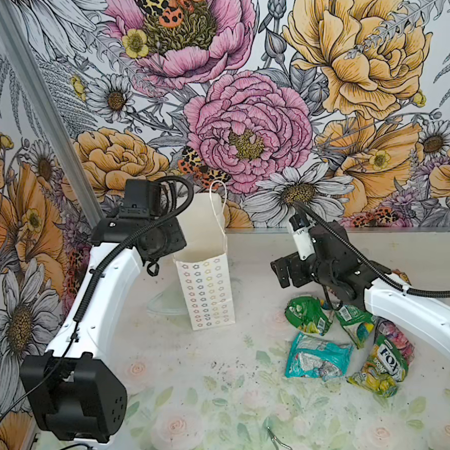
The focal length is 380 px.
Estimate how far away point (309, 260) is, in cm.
78.7
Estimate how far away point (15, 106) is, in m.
0.852
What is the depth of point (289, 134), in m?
1.019
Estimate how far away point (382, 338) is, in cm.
87.6
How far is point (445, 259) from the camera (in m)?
1.177
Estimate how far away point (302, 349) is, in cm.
92.3
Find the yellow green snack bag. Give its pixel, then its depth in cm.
(391, 355), 85.0 cm
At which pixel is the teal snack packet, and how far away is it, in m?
(309, 356), 0.903 m
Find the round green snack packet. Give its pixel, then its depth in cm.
(304, 312), 97.1 cm
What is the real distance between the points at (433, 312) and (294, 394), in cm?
45.5
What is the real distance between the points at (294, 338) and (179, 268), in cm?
35.6
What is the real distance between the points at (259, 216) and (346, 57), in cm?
52.4
